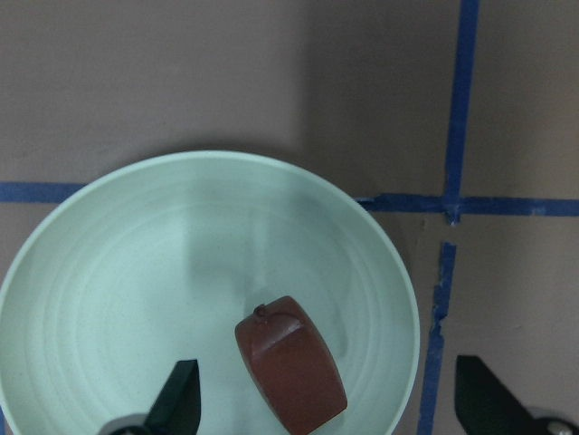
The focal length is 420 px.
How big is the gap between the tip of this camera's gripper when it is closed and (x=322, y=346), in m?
0.027

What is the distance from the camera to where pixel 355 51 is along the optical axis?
0.204m

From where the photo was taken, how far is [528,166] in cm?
22.7

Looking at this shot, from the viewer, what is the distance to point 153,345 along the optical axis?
0.710 ft

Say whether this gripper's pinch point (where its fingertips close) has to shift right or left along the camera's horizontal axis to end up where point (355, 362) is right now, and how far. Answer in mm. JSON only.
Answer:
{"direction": "right", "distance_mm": 22}

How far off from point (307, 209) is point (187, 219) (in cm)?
5.9

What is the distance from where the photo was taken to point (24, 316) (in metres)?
0.191

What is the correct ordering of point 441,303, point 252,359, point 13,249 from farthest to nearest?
point 441,303 → point 13,249 → point 252,359

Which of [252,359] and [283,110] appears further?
[283,110]

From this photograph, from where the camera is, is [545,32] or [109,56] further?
[545,32]

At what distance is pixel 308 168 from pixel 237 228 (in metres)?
0.047

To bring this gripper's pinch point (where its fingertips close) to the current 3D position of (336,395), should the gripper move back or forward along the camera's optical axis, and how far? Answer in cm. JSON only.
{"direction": "forward", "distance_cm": 2.9}

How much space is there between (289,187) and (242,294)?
0.211ft

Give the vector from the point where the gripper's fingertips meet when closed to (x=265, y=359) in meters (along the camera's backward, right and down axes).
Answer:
(-0.020, -0.024, 0.003)

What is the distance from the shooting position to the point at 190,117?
20.0cm

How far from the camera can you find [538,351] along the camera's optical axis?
0.252 meters

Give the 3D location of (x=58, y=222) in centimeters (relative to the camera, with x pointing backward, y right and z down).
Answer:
(-17.9, -10.0, 0.1)

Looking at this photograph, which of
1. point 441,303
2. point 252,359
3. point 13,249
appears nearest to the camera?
point 252,359

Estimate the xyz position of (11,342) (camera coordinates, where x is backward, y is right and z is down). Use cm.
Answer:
(-18.8, -12.6, 5.5)

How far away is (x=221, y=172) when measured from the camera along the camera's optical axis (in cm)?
18.9

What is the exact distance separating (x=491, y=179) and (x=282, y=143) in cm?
11.4

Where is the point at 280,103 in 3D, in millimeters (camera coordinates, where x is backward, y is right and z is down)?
(-204, -5, -56)

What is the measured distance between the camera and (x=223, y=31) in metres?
0.194

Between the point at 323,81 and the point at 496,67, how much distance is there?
0.090m

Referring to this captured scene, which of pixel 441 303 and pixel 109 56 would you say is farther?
pixel 441 303

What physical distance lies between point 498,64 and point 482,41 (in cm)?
1.5

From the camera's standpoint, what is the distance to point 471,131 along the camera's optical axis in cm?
21.9
